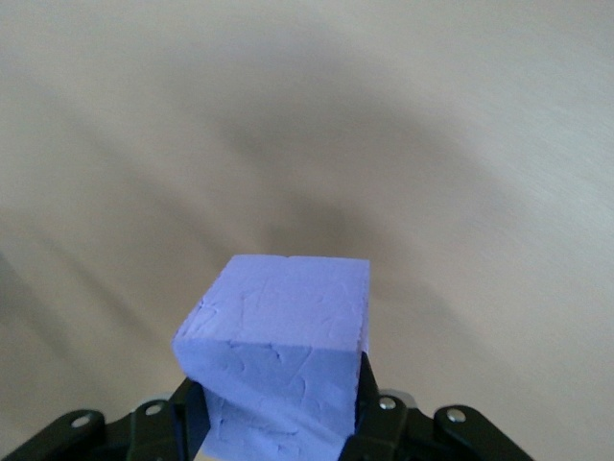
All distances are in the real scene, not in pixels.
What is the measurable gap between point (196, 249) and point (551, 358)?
23.2 cm

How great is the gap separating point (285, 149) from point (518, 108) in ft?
0.414

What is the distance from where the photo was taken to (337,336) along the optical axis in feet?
0.387

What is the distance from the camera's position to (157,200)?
0.879 ft

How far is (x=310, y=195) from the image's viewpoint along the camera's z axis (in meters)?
0.228

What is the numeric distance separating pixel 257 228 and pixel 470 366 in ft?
0.515

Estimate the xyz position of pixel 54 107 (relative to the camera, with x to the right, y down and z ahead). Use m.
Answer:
(-0.191, -0.093, 0.275)

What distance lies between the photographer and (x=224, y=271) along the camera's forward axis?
0.158 meters

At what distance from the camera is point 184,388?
0.411 feet

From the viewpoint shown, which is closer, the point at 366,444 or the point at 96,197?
the point at 366,444

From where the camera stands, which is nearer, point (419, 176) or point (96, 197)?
point (419, 176)

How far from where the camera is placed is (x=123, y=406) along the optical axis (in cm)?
34.1

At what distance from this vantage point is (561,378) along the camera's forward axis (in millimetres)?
204

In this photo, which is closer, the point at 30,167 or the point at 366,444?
the point at 366,444

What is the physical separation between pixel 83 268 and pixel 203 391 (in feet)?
0.789

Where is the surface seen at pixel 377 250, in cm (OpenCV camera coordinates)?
(4.1, 1.1, 22.2)

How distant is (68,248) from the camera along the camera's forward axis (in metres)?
0.311

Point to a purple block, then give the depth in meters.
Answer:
[278, 356], 0.116 meters
